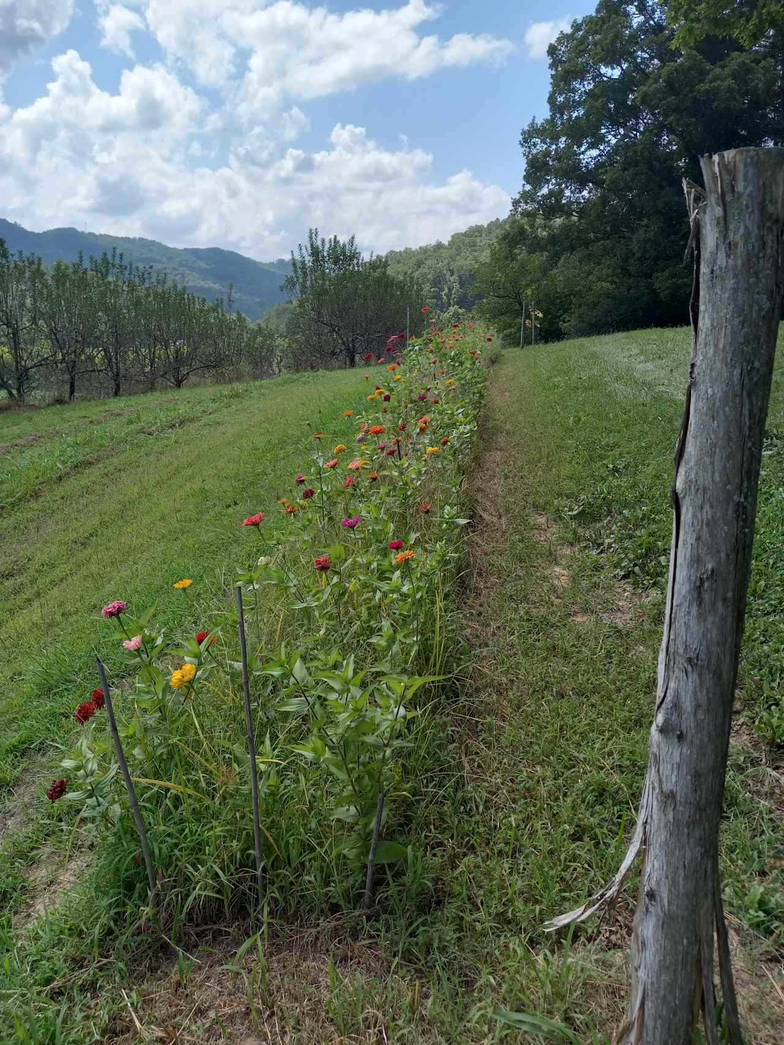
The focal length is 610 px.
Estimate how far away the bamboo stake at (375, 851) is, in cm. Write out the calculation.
Endpoints: (381, 792), (365, 910)
Real size ≈ 33.3 cm
Size in pixels = √((381 − 365)² + (910 − 792)²) = 119 px
Depth = focal length × real size / size in pixels = 610 × 33.3 / 119 = 170.7 cm
